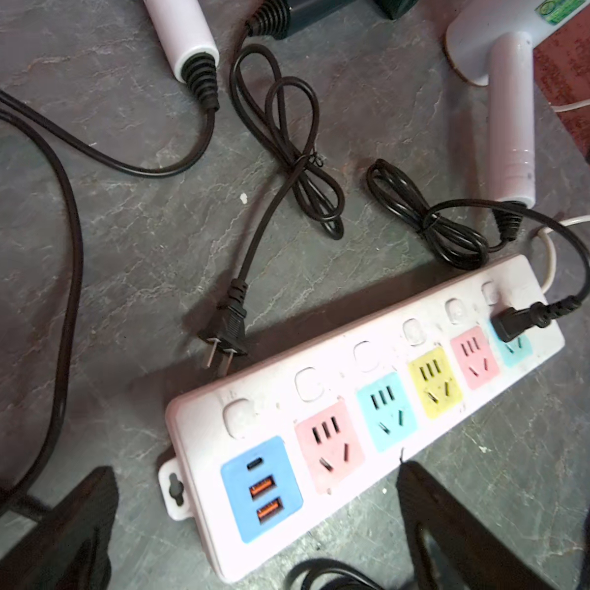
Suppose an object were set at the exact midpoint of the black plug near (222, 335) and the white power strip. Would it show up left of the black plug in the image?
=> No.
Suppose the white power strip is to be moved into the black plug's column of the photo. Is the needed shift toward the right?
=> No.
